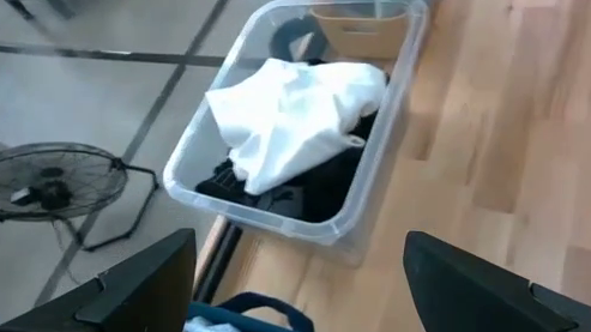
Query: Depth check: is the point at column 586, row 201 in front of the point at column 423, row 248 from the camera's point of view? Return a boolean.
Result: False
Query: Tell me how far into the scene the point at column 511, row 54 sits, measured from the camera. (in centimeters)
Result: 49.3 centimetres.
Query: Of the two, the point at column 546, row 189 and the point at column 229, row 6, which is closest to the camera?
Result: The point at column 546, row 189.
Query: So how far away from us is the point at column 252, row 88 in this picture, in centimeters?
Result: 37.7 centimetres.
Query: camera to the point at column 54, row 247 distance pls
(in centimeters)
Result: 172.1 centimetres.
